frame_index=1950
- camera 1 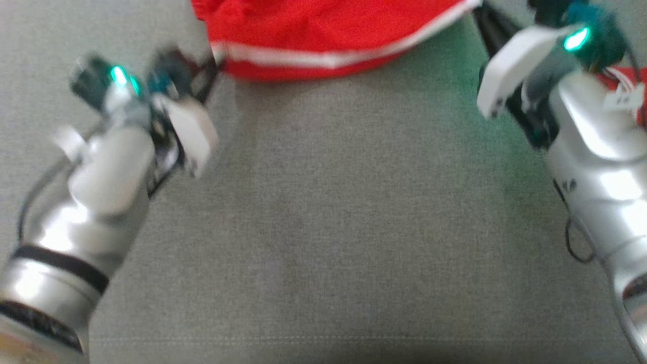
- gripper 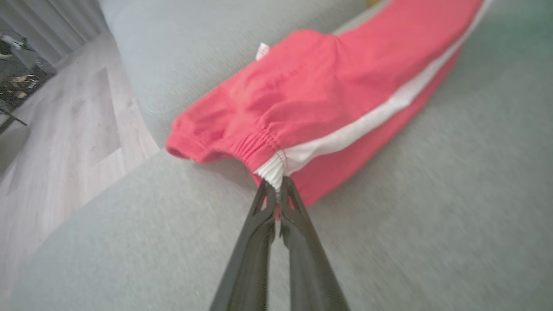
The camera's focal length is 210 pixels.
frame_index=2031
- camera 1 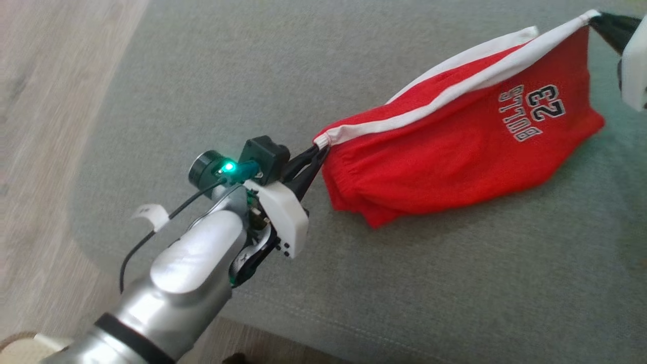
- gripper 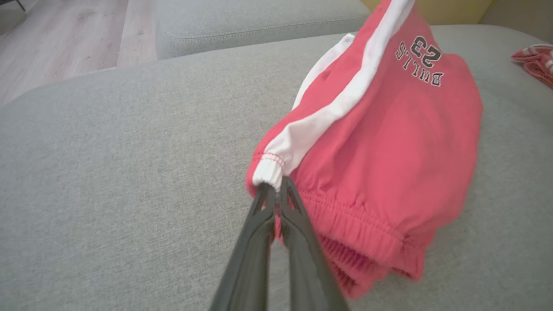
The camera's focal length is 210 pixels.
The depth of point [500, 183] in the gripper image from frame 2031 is 18.2 centimeters.
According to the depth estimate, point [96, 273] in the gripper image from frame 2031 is 13.5 centimeters from the camera.
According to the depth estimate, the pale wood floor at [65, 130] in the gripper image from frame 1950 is 124.4 centimeters from the camera.
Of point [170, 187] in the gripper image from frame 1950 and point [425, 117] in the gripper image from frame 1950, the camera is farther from point [170, 187] in the gripper image from frame 1950.
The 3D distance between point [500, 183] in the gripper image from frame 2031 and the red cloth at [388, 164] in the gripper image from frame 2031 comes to 14.2 centimeters.
